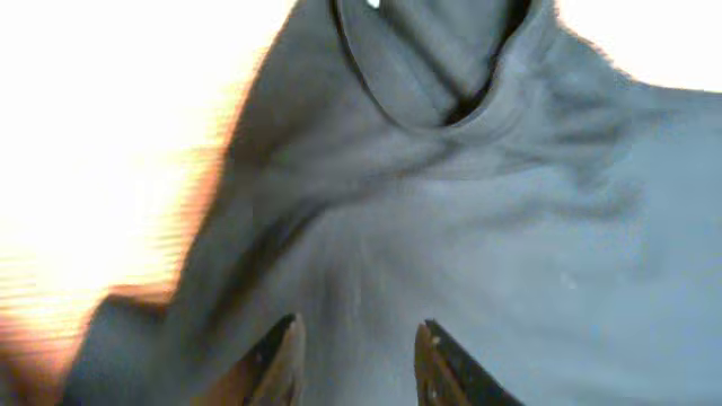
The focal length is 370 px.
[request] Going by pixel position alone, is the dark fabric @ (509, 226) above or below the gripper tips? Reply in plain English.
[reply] In the picture, the dark fabric @ (509, 226) is above the gripper tips.
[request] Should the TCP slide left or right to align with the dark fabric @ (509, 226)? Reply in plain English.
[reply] Aligning the TCP with the dark fabric @ (509, 226) requires a shift to the right.
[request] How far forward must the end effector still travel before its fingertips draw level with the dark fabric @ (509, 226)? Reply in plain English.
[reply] In the gripper's forward direction, the gap from the tips to the dark fabric @ (509, 226) measures 8.7 cm.
